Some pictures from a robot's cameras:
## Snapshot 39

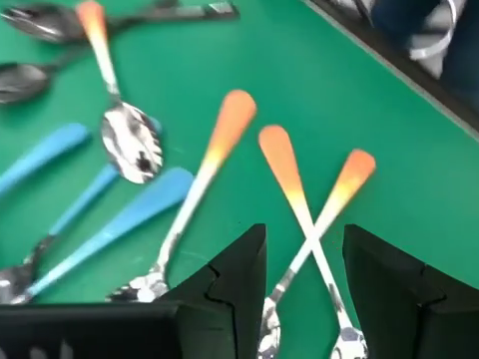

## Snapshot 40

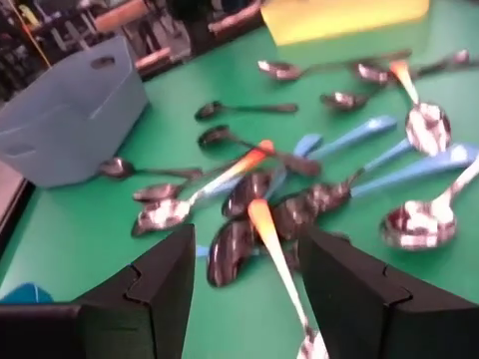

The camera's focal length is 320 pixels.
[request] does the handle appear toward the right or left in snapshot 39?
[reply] left
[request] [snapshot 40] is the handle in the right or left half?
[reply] right
